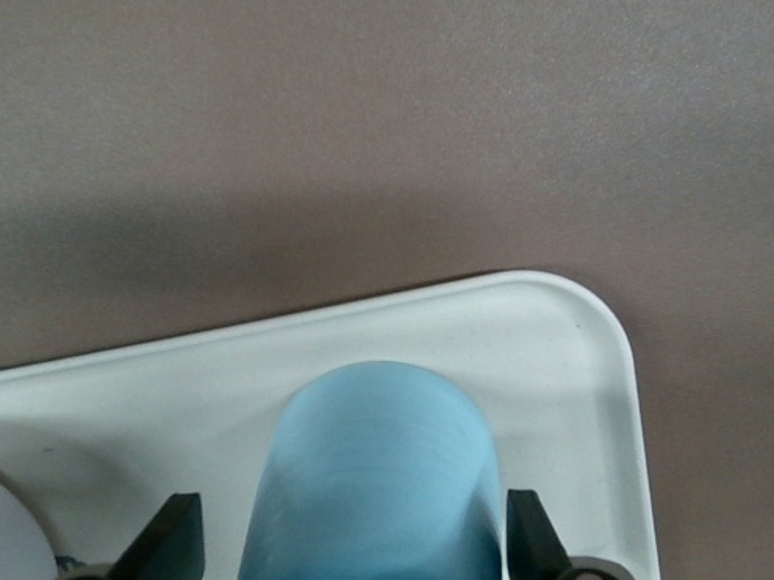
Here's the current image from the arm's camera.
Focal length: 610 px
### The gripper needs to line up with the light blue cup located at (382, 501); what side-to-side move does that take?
8mm right

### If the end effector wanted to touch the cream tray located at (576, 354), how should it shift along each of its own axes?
66mm right; 38mm up; 26mm forward

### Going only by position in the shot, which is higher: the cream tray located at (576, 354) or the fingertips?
the cream tray located at (576, 354)

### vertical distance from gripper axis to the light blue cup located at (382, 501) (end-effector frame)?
22mm up

